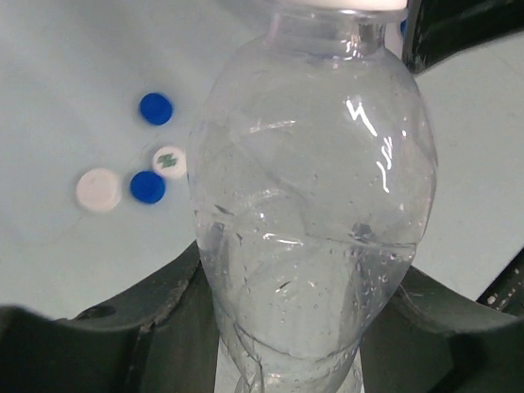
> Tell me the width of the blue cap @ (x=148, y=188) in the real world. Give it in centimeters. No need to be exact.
A gripper closing on the blue cap @ (x=148, y=188) needs an opening of about 3 centimeters.
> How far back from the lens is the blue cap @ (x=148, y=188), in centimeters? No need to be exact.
From the lens, the blue cap @ (x=148, y=188) is about 37 centimeters away.
